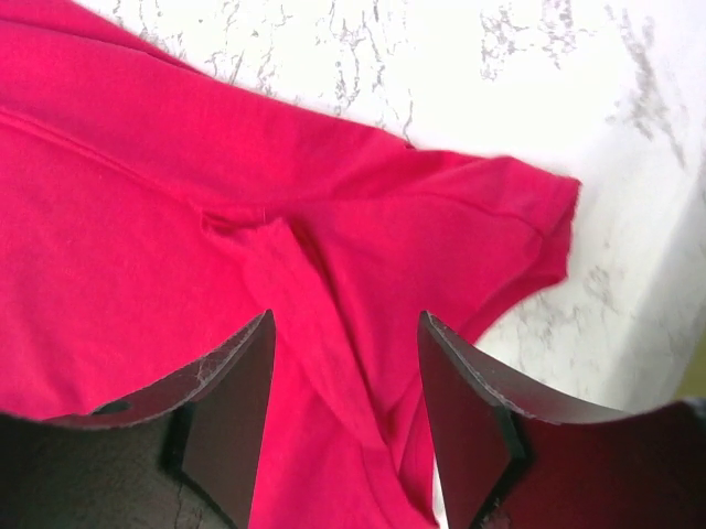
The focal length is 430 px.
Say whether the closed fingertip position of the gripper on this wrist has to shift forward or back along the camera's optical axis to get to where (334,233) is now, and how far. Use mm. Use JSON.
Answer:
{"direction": "forward", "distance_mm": 122}

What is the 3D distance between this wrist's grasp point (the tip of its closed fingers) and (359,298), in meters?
0.123

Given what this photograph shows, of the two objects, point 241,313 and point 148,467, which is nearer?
point 148,467

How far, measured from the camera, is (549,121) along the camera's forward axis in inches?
11.07

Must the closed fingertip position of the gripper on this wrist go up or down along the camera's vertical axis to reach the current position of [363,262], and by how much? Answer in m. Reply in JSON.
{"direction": "up", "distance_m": 0.022}

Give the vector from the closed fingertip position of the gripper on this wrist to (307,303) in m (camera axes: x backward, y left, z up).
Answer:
(-0.124, 0.026, -0.003)

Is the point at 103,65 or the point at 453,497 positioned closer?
the point at 453,497

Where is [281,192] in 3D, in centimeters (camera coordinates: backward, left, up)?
(-27.6, 4.4, 4.7)

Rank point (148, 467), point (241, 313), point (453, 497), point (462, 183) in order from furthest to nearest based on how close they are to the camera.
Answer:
point (241, 313) > point (462, 183) > point (453, 497) > point (148, 467)

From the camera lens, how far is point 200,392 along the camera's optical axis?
0.083 metres

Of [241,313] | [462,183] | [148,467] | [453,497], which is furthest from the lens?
[241,313]

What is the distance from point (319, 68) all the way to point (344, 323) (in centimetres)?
16.6

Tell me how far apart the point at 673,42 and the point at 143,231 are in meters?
0.369

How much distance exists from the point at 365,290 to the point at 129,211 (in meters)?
0.161

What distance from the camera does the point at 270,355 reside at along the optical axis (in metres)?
0.140

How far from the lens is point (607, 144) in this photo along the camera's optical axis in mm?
281

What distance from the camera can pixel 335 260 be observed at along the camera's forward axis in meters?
0.272

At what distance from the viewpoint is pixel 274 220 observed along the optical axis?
26.6 cm

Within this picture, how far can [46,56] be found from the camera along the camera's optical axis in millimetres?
275

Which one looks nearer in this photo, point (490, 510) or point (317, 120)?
point (490, 510)

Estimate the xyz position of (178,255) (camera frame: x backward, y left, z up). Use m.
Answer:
(-0.278, 0.112, 0.007)

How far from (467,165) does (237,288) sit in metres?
0.162

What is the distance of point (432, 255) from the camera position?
10.46 inches

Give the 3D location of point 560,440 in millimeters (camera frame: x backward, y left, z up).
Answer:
(-49, -24, -20)

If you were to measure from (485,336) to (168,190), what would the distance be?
225mm

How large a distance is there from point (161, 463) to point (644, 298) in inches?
12.27

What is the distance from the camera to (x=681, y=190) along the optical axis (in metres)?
0.281
